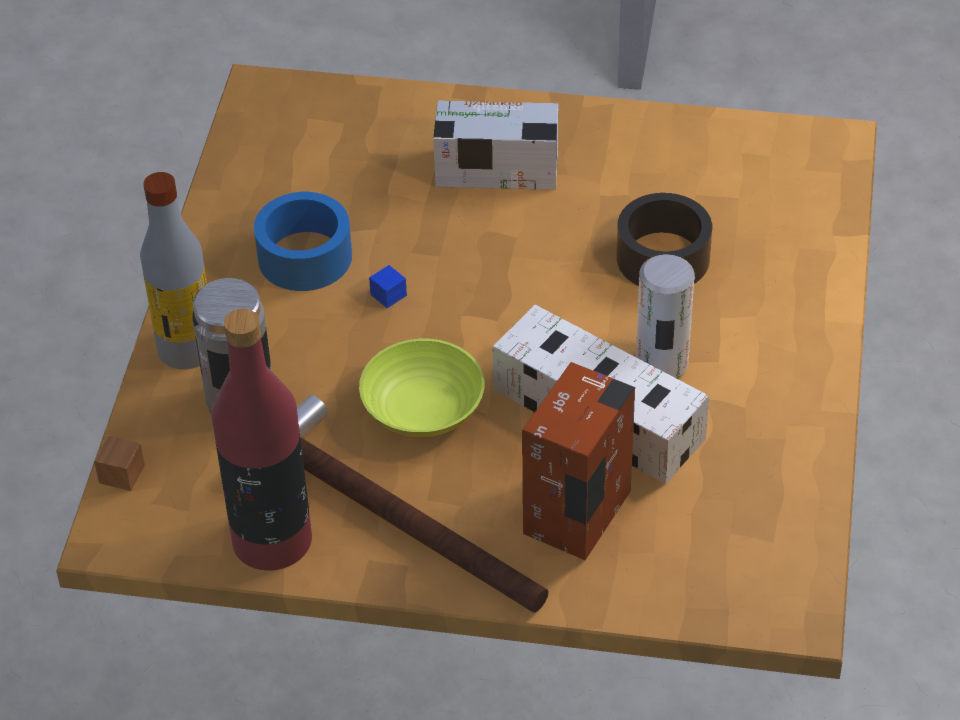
Query: Report the depth value at the point at (639, 370).
Result: 2.25 metres.
Query: Please report the distance between the lens and the can at (665, 313).
Result: 2.25 metres.
Query: What distance is the point at (446, 644) from the camera at?
Result: 3.24 metres.
Query: What's the z-distance of the hammer at (412, 517) from the camera?
Result: 2.19 metres.
